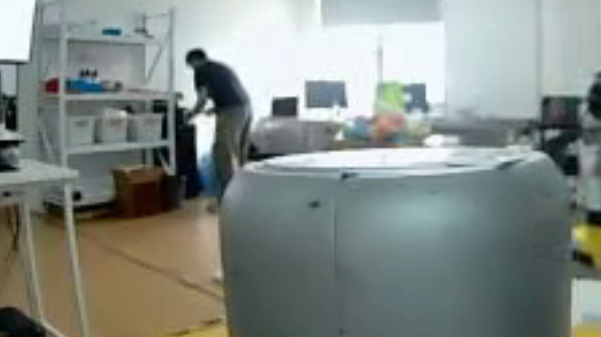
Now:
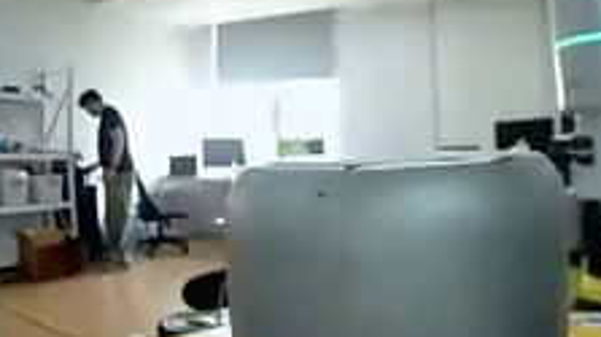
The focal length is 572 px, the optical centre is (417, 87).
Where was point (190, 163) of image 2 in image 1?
[291, 104]
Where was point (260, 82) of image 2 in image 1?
[364, 25]
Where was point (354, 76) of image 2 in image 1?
[458, 22]
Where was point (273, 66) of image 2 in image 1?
[376, 10]
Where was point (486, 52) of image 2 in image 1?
[589, 2]
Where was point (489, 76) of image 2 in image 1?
[591, 26]
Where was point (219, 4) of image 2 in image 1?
out of view
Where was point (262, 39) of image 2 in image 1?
out of view
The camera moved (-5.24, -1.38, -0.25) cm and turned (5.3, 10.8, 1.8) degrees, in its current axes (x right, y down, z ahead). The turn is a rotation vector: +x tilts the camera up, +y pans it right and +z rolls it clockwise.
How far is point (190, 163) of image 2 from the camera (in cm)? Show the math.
In image 1: (291, 104)
Lens distortion: too large to triangulate
Estimated depth ~ 527.0 cm
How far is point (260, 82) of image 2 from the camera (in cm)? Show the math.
In image 1: (364, 25)
Lens distortion: small
With the camera's turn undone = (364, 25) rotated by (-5.3, -10.8, -1.8) degrees = (251, 80)
Shift in x = 251 - 260 = -9 px, too small to triangulate
Estimated depth ~ 533.0 cm
